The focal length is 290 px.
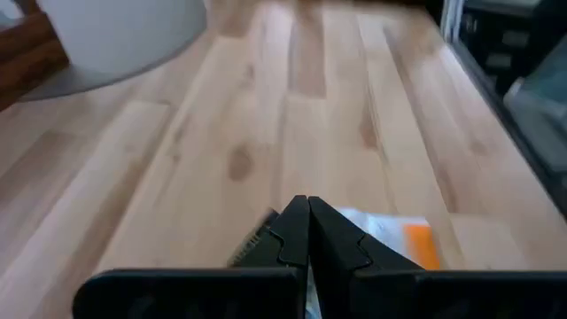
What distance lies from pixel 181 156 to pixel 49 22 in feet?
0.580

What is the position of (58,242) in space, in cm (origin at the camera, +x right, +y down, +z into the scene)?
(-13.1, 4.7, 16.4)

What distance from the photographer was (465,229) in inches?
7.91

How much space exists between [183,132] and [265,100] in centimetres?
8.3

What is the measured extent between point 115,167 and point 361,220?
175 mm

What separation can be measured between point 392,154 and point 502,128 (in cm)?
14.0

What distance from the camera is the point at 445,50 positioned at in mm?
396

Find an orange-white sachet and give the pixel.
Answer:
(399, 244)

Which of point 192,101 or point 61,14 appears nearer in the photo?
point 192,101

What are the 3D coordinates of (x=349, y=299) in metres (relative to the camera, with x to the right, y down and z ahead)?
(0.013, 0.029, 0.060)

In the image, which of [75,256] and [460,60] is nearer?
[75,256]

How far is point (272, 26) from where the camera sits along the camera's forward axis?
385mm

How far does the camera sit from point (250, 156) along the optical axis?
0.738ft

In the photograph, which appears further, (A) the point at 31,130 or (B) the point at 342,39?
(B) the point at 342,39

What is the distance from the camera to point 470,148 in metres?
0.261

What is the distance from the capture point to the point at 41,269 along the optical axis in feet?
0.501

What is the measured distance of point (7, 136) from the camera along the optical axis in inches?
8.30

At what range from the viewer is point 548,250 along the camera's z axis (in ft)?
0.647
